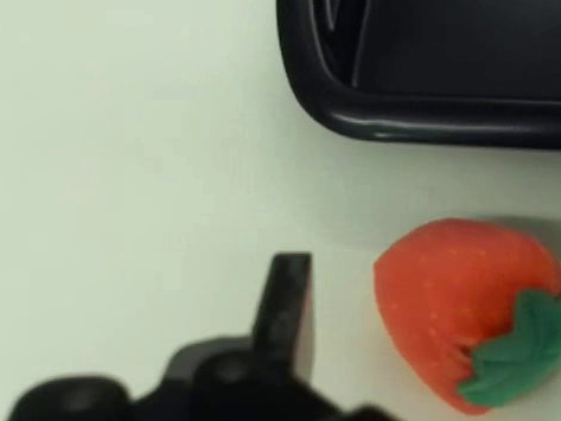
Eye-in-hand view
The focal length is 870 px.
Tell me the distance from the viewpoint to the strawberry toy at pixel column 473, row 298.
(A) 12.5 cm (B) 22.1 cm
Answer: (B)
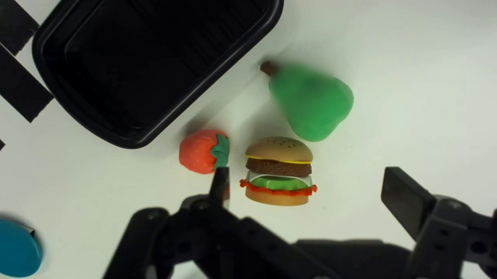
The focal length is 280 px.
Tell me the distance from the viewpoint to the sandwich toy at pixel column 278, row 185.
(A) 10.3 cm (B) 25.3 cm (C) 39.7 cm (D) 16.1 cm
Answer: (B)
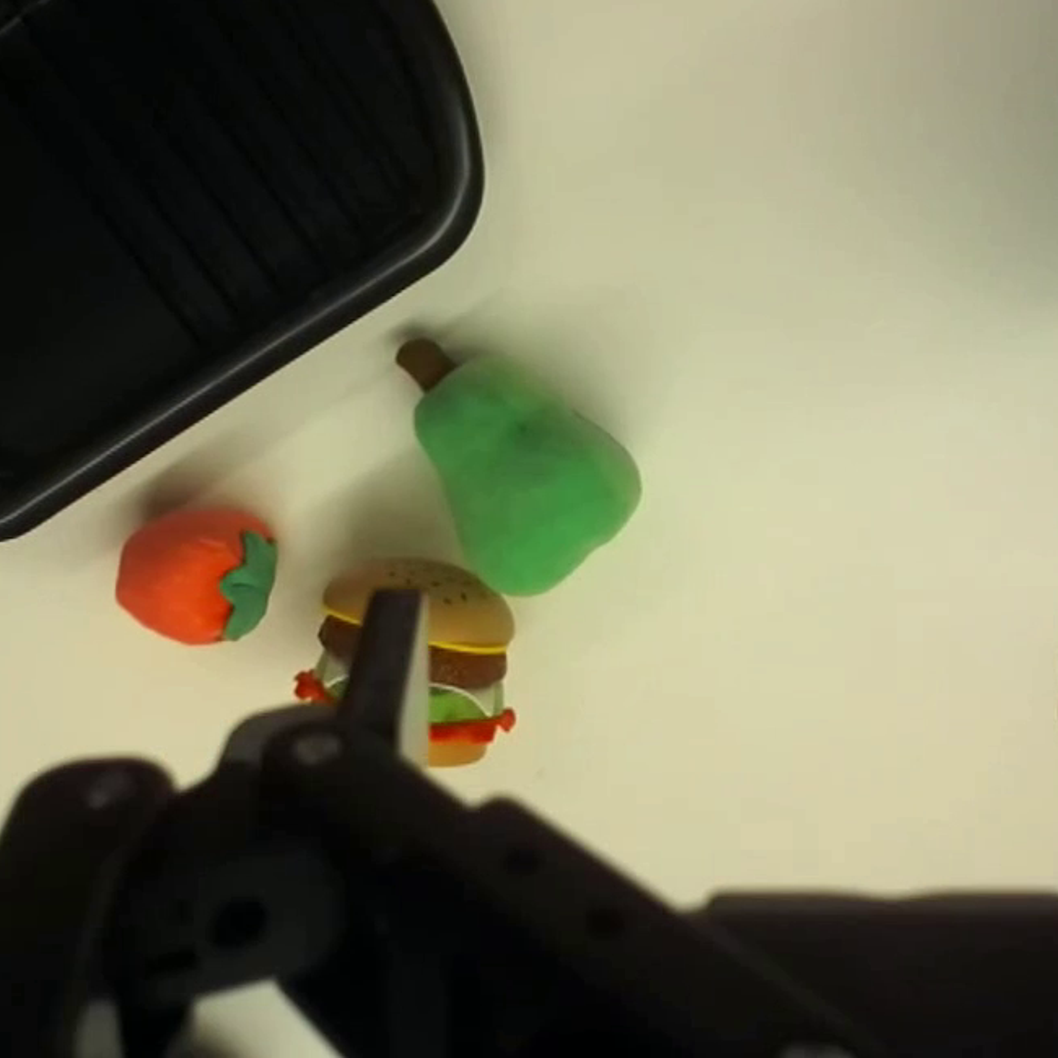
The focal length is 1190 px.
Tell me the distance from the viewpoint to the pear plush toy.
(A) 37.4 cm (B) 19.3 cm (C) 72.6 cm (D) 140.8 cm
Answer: (A)
